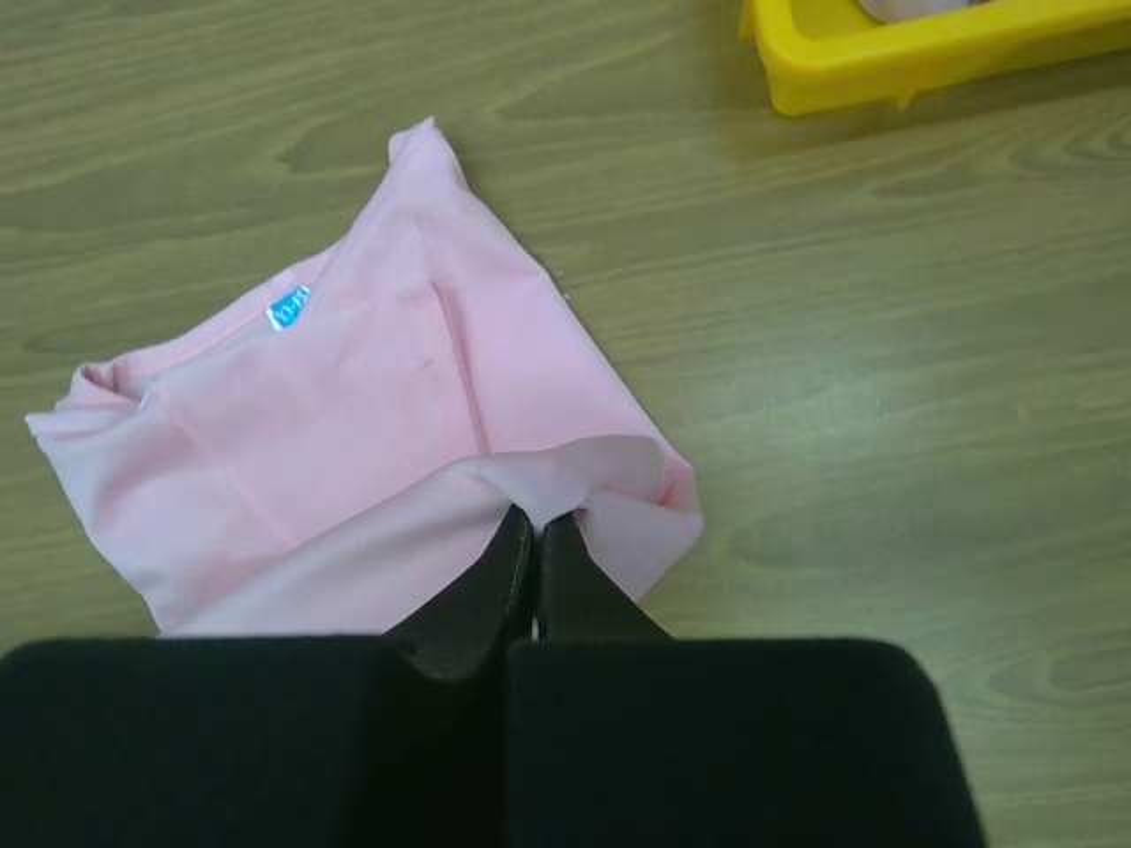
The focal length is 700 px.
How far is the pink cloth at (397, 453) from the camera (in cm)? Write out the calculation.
Actual span ~ 22.9 cm
Opposite edges: (162, 626), (576, 322)
Span in the image = sqrt((576 - 162)**2 + (626 - 322)**2) = 514 px
Depth = focal length * actual span / span in the image = 700 * 22.9 / 514 = 31.2 cm
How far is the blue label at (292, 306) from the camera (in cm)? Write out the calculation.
Actual span ~ 2.0 cm
Opposite edges: (271, 321), (307, 297)
Span in the image = sqrt((307 - 271)**2 + (321 - 297)**2) = 43 px
Depth = focal length * actual span / span in the image = 700 * 2.0 / 43 = 32.6 cm
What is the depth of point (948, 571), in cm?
28.4
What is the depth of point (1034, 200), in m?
0.29
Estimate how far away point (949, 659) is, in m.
0.28
